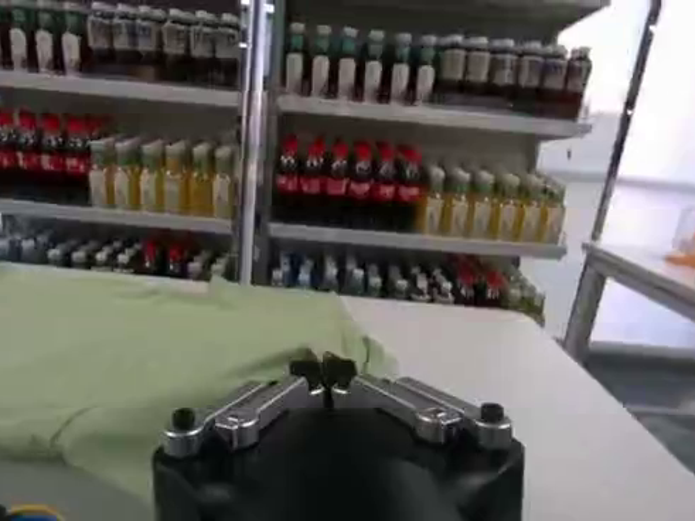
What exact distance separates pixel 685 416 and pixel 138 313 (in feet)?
5.255

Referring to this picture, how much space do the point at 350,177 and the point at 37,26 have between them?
970mm

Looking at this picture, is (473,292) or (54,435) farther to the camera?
(473,292)

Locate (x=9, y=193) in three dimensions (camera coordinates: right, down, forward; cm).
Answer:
(-100.5, -20.0, 131.2)

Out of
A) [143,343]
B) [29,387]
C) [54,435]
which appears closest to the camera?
[54,435]

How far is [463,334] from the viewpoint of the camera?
24.31 inches

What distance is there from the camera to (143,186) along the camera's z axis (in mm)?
1339

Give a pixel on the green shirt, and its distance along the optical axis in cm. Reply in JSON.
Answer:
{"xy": [64, 354], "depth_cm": 44.9}

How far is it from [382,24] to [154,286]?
1.258 meters

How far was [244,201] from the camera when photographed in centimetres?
126.1

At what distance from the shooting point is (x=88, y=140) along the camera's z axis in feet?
4.317

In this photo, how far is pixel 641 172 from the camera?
6.834ft

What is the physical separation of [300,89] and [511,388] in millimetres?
1101

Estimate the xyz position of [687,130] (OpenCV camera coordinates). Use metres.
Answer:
(1.396, -0.533, 2.040)

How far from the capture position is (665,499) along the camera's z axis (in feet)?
1.202

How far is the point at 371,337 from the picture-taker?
575mm

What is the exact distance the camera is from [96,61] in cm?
128.8
